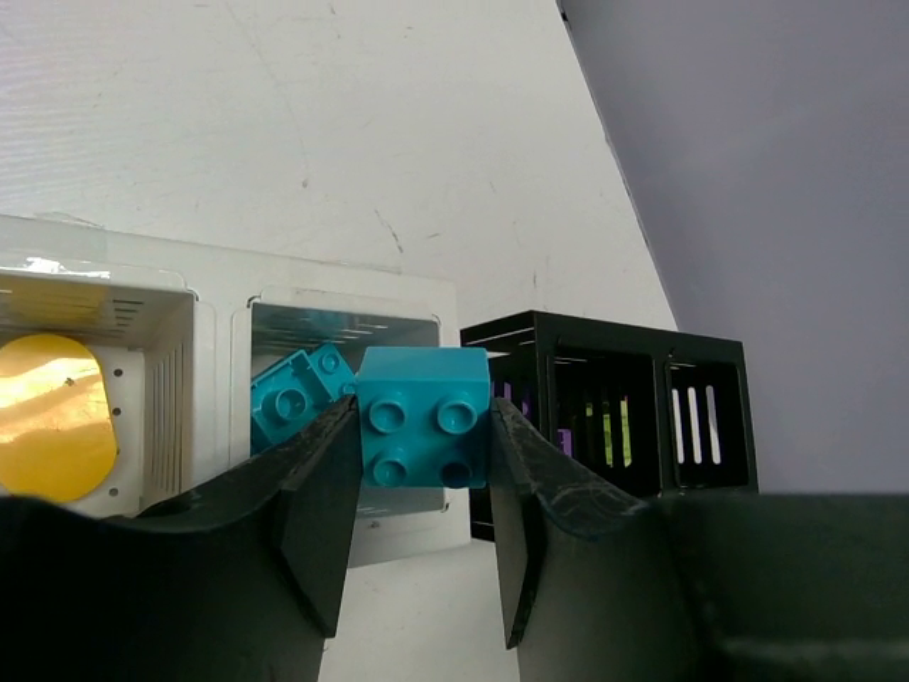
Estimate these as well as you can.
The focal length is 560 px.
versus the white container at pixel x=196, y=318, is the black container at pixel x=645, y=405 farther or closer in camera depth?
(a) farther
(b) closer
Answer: (a)
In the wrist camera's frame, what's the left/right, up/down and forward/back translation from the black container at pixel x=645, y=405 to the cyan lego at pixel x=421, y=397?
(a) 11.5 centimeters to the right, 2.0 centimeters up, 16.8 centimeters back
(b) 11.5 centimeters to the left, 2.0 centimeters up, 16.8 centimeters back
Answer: (b)
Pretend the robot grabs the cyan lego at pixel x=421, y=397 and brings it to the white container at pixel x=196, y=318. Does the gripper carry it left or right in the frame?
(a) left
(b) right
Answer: (a)
